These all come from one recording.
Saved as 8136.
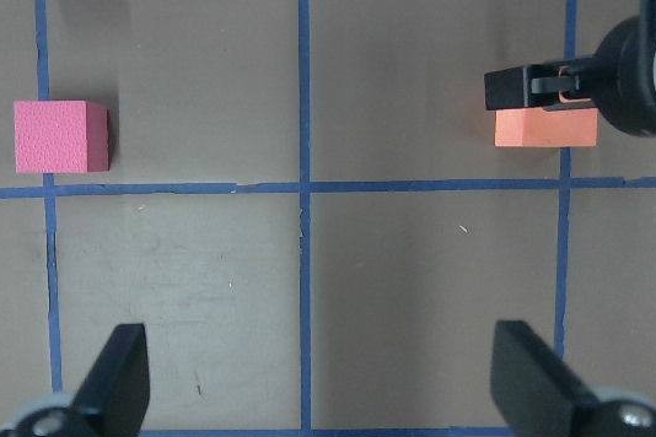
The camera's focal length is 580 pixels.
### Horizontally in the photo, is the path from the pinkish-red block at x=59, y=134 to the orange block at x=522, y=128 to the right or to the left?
right

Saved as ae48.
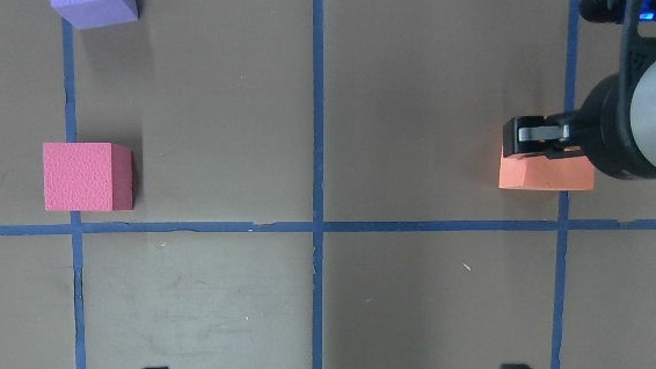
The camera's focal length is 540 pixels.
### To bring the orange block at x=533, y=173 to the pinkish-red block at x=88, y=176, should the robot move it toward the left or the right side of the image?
left

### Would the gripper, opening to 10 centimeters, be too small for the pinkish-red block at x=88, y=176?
no

